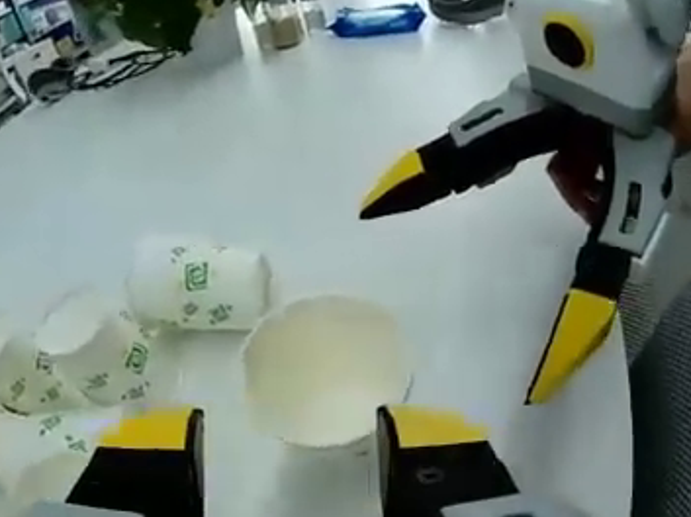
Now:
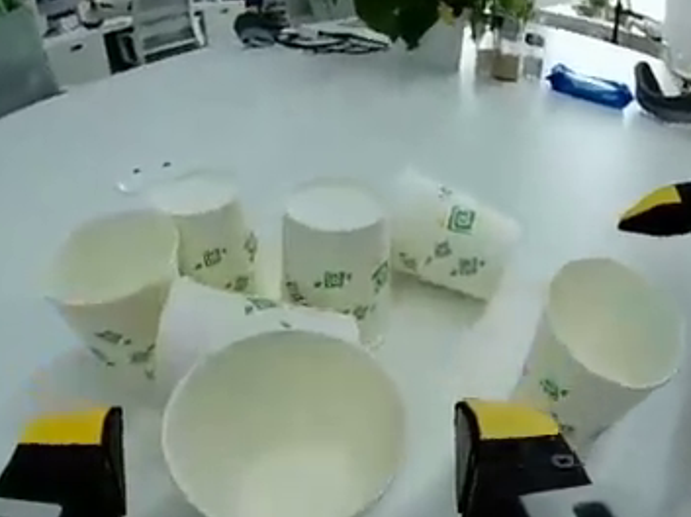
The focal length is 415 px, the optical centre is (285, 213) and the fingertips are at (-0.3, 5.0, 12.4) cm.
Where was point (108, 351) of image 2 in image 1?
out of view
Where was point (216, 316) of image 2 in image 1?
[24, 445]
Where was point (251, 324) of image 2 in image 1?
[46, 444]
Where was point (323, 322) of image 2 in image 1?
[99, 419]
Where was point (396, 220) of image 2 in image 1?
[139, 300]
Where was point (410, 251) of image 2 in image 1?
[167, 317]
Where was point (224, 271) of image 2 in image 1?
[33, 392]
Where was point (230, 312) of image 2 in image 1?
[31, 439]
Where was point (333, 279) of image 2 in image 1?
[96, 381]
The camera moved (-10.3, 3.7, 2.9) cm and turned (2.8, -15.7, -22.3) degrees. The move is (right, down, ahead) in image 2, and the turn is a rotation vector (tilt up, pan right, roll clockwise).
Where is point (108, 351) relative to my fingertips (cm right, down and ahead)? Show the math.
Same point in image 1: out of view, so can't triangulate
Estimated depth: about 17.8 cm
Right of the camera: about -8.5 cm
Down from the camera: about 6.6 cm
From the fingertips = (right, down, depth) - fingertips = (-8.5, 6.6, 17.8) - (-0.3, 5.0, 12.4) = (-8.2, 1.6, 5.4) cm
Would the fingertips close on that exact spot? no
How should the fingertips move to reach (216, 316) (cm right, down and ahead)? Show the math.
Same point in image 1: (24, 445)
Lens distortion: too large to triangulate
Estimated depth: about 16.8 cm
Right of the camera: about -2.9 cm
Down from the camera: about 4.3 cm
From the fingertips = (right, down, depth) - fingertips = (-2.9, 4.3, 16.8) - (-0.3, 5.0, 12.4) = (-2.6, -0.7, 4.4) cm
Would the fingertips close on that exact spot? no
